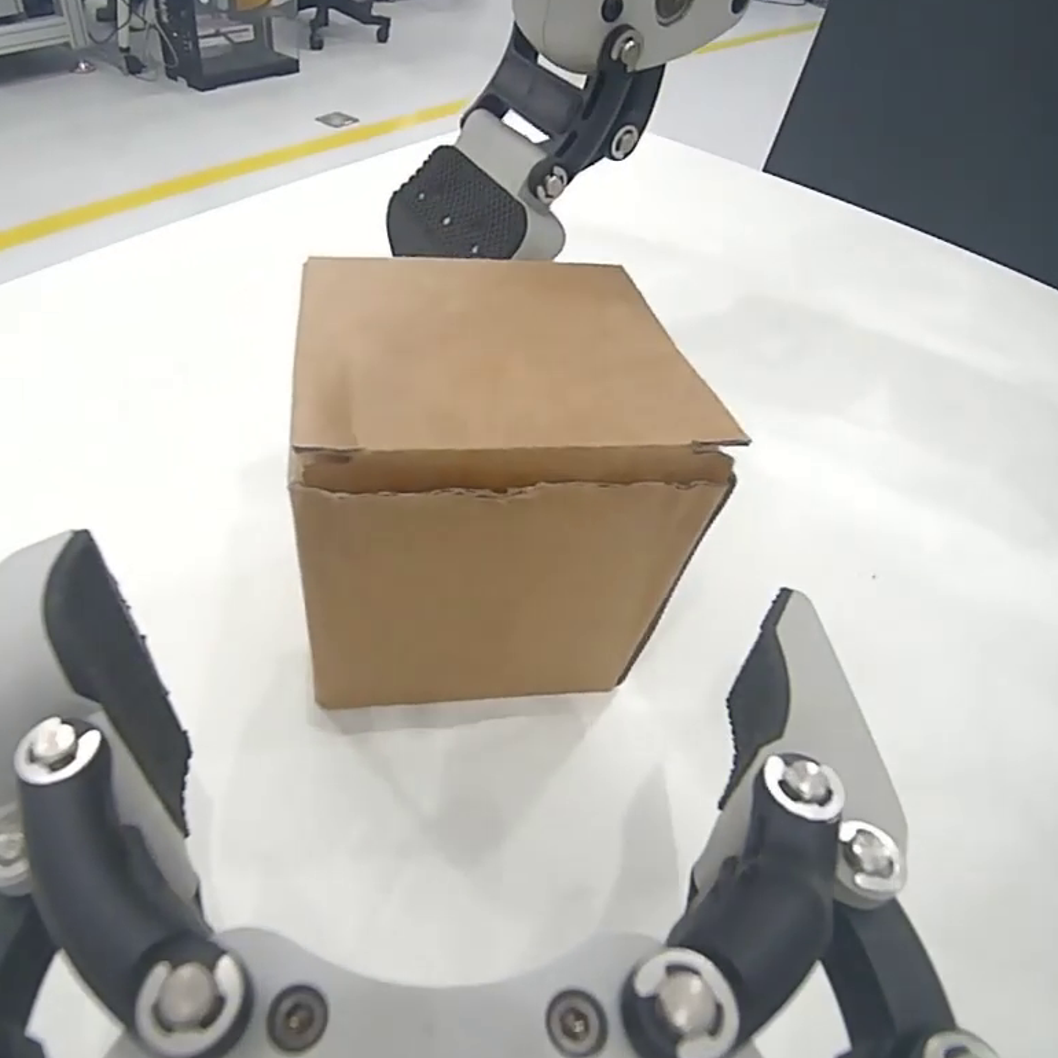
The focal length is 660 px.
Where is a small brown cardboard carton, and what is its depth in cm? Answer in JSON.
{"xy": [510, 470], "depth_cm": 11.3}
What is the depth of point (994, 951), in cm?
14.7
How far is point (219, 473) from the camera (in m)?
0.231
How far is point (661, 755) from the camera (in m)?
0.175
